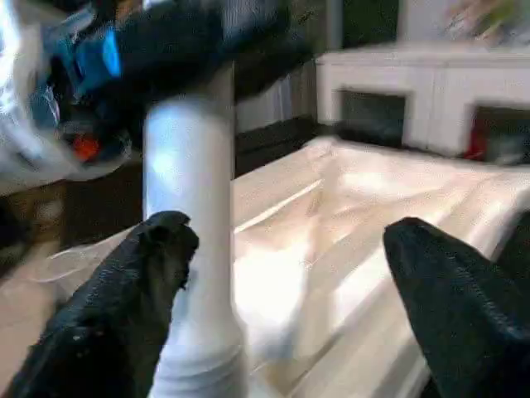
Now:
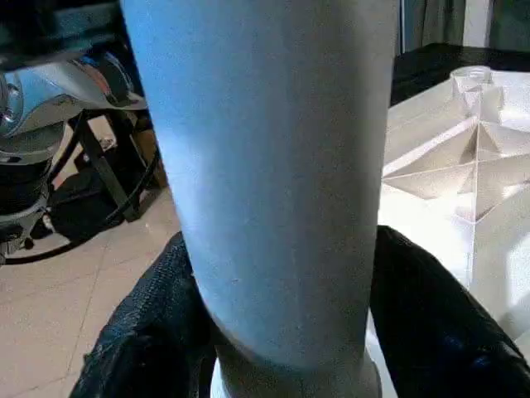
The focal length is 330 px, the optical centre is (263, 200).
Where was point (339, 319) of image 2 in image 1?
on the gripper
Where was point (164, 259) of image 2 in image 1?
on the gripper
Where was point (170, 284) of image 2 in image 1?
on the gripper
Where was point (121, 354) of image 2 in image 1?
on the gripper
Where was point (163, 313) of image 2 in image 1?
on the gripper
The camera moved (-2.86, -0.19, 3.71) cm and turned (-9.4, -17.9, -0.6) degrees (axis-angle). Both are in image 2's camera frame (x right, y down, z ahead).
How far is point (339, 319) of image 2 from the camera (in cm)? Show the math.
In image 1: it moves with the camera, so can't triangulate
Depth by eye ≈ 7.3 cm
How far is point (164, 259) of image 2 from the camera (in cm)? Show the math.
In image 1: it moves with the camera, so can't triangulate
Depth by eye ≈ 8.0 cm
